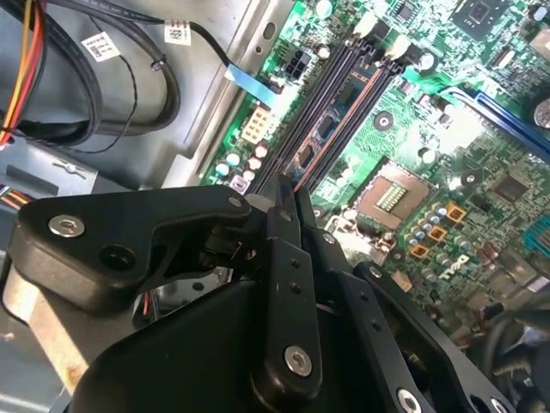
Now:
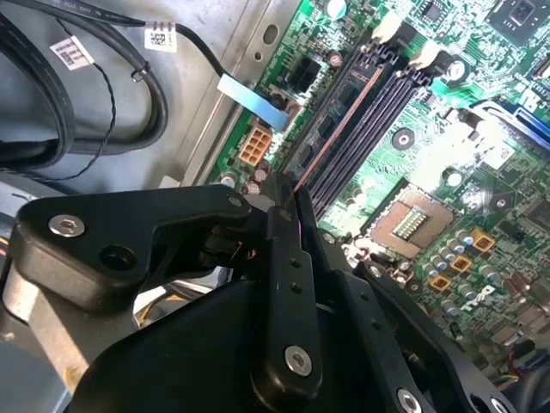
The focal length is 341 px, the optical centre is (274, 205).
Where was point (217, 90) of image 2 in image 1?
[224, 78]
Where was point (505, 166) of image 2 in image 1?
[473, 145]
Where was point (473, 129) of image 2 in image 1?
[442, 112]
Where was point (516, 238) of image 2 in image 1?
[483, 209]
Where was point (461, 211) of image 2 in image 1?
[436, 185]
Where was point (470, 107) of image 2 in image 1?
[438, 93]
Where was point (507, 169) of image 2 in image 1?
[474, 147]
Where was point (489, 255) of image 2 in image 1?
[462, 227]
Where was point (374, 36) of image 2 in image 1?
[355, 32]
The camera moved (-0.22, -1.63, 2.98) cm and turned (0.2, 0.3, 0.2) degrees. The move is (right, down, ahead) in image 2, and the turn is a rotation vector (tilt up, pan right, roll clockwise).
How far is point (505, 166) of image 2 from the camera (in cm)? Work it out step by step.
In image 1: (473, 145)
Lens distortion: small
Without the rotation = (473, 145) rotated by (-0.2, -0.3, -0.2) degrees = (470, 146)
Shift in x = 470 - 505 = -35 px
Pixels from centre = 470 - 274 = 196 px
Depth = (focal length * move right - pixels from centre * move ahead) / shift = (341 * (-0.22) - 196 * 2.98) / (-35) = (-75.02 - 584.08) / (-35) = -659.1 / (-35) = 18.8 cm
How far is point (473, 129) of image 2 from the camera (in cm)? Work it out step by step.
In image 1: (442, 112)
Lens distortion: small
Without the rotation = (442, 112) rotated by (-0.2, -0.3, -0.2) degrees = (439, 113)
Shift in x = 439 - 473 = -34 px
Pixels from centre = 439 - 274 = 165 px
Depth = (focal length * move right - pixels from centre * move ahead) / shift = (341 * (-0.22) - 165 * 2.98) / (-34) = (-75.02 - 491.7) / (-34) = -566.72 / (-34) = 16.7 cm
